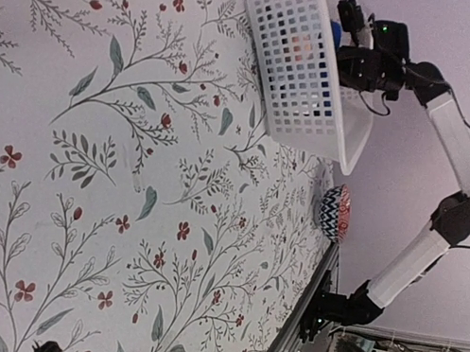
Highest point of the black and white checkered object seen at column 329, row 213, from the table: 5.1 cm
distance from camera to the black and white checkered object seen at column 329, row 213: 55.0 cm
